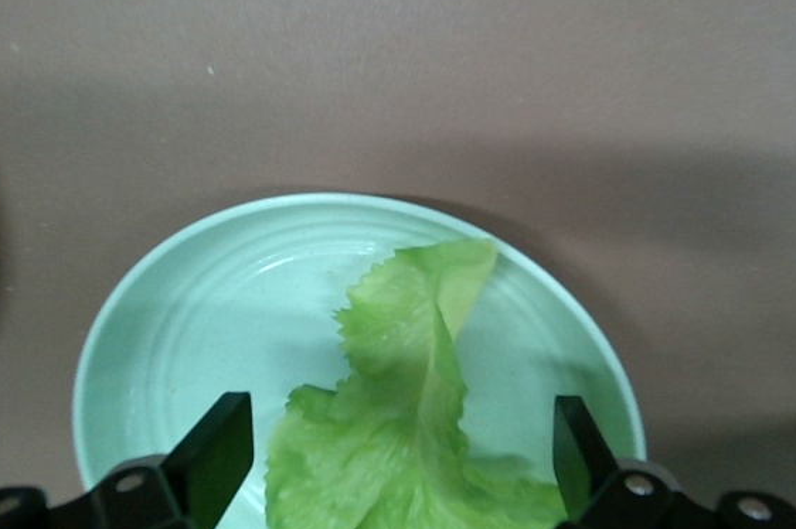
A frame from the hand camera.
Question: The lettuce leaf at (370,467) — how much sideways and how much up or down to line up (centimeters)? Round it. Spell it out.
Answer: One centimetre left and three centimetres down

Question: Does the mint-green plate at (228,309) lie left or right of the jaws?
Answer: Left

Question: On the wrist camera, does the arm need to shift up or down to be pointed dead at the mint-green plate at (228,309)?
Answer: Up

